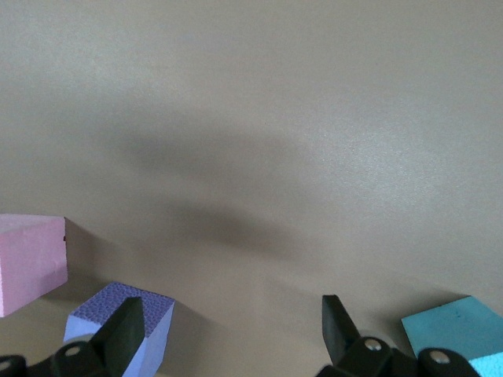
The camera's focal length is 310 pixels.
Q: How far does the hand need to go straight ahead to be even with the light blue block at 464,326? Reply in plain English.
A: Roughly 4.5 centimeters.
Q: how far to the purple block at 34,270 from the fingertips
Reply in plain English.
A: 17.4 centimeters.
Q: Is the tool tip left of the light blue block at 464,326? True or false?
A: true
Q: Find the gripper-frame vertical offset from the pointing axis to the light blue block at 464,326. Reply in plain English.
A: Roughly 4.3 centimeters down.
